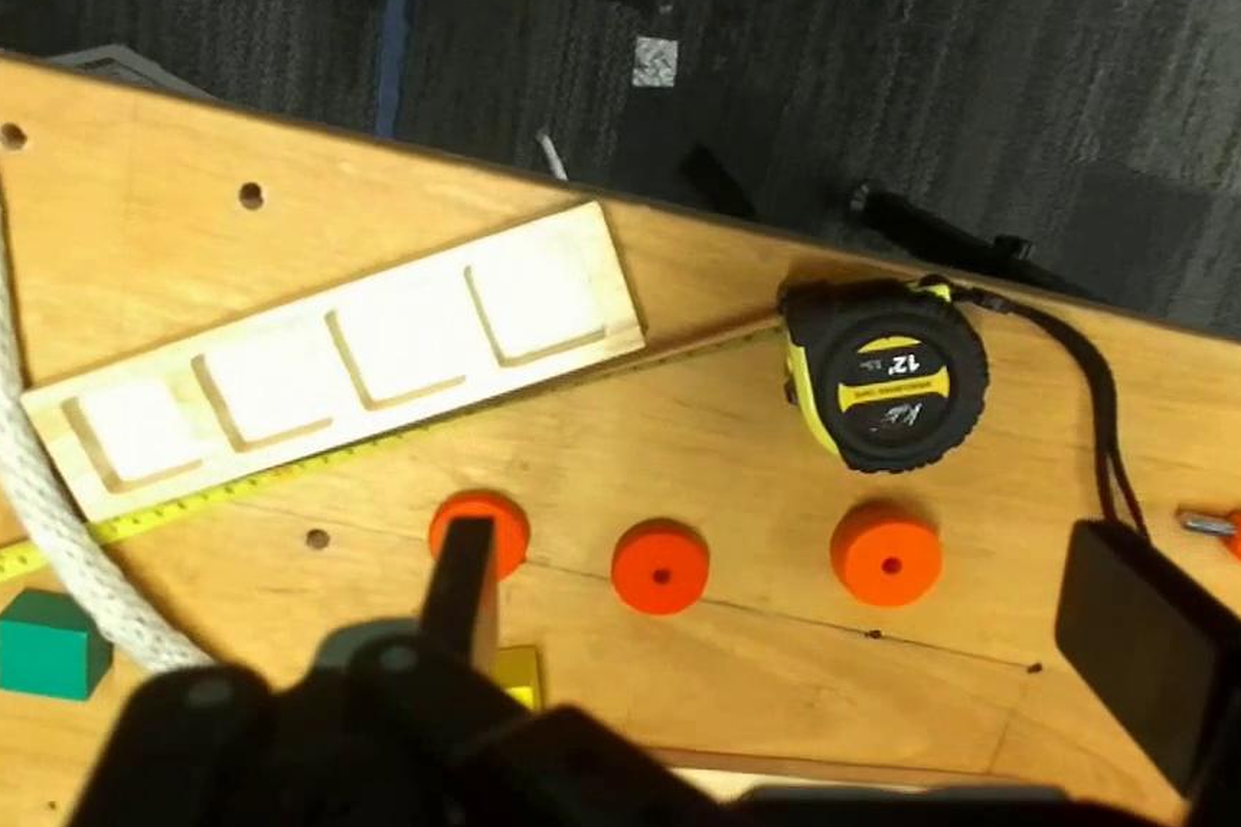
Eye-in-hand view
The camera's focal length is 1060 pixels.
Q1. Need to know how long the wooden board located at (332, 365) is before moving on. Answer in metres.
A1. I'd say 0.213 metres.

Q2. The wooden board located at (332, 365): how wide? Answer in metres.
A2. It measures about 0.055 metres.

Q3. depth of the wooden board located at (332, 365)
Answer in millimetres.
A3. 373 millimetres or so.

